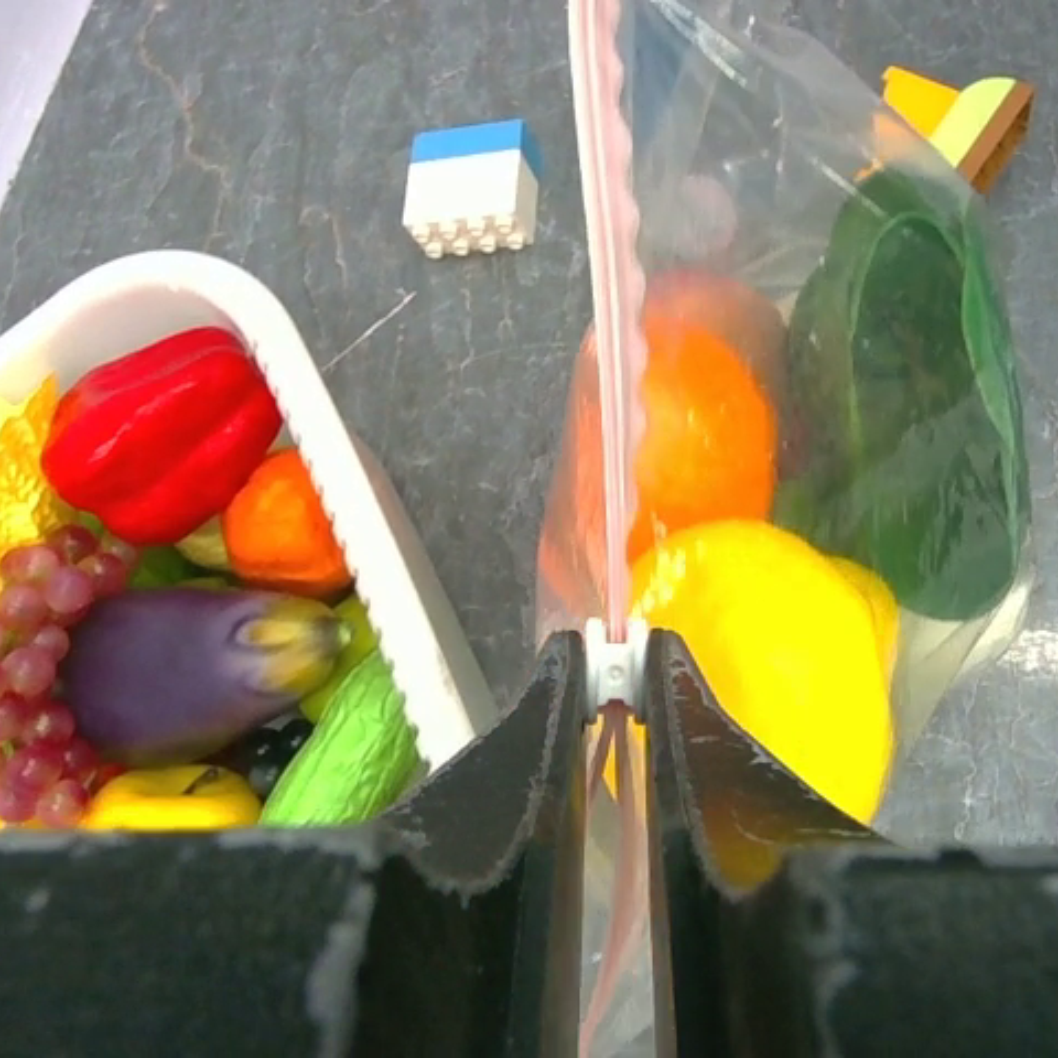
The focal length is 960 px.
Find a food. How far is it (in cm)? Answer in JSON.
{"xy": [164, 430], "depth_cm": 37.5}
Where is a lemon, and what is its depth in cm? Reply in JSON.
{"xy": [781, 611], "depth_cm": 18.2}
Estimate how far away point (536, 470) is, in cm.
48.3
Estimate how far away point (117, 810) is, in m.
0.38
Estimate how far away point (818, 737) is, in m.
0.17
